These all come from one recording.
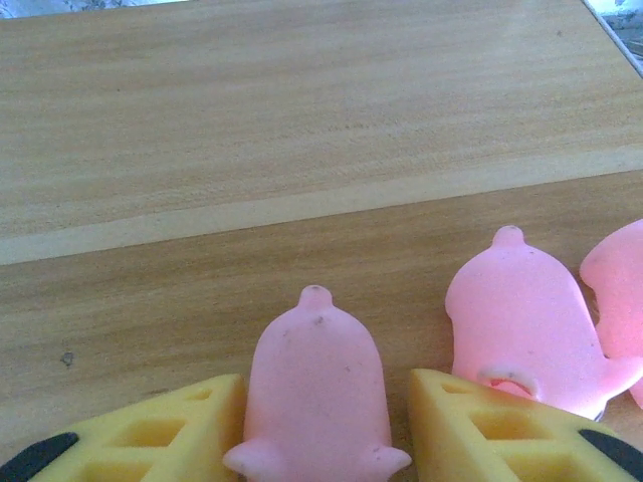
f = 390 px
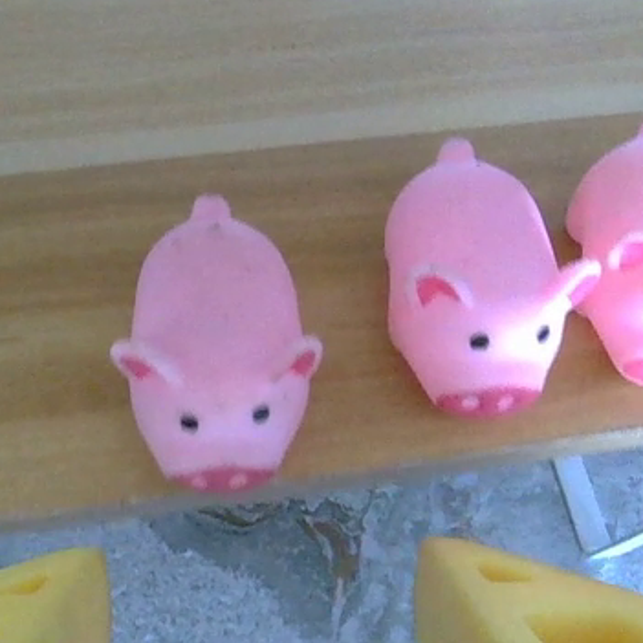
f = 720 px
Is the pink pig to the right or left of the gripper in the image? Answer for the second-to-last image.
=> Right
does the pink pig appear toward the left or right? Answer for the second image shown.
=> Right
